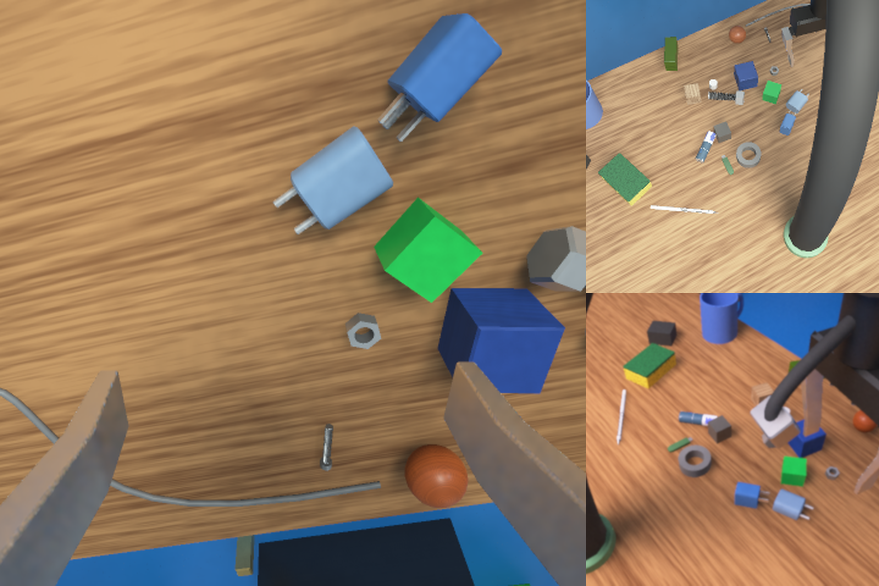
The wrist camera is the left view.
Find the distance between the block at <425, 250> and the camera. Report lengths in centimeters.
I'd estimate 24.1 cm.
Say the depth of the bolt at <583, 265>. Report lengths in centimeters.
24.9 cm or so.
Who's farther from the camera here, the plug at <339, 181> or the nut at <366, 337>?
Looks like the nut.
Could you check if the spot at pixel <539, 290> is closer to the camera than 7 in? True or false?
False
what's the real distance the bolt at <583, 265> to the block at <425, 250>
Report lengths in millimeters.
Roughly 83 mm in a straight line.
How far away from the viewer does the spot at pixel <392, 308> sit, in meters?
I'd estimate 0.295 m.
